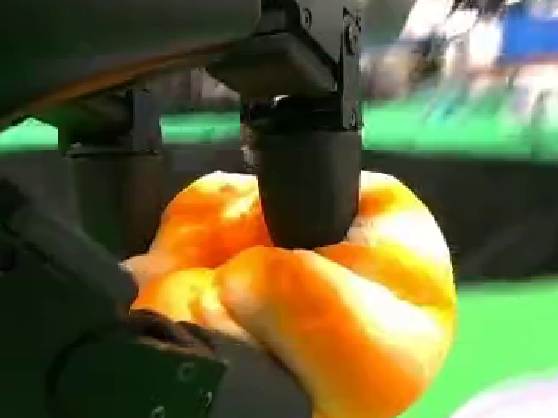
Camera distance of pixel (166,386)? ~9.1 cm.
What depth does the camera see pixel (526,158) at? ~85.9 cm.
How far is it from pixel (537,197) over to pixel (526,158)? ~6.1 cm.
Give the depth of pixel (482,129) relative to the camera. ~87.0 cm.
hey which is further back, pixel (405,291) or pixel (432,167) Pixel (432,167).
Along the viewing direction, how far away is pixel (510,123)? ~90.3 cm.
the depth at pixel (537,197)? ~87.0 cm.
Between pixel (432,167) and pixel (405,291), what's the distance? ~76.4 cm.
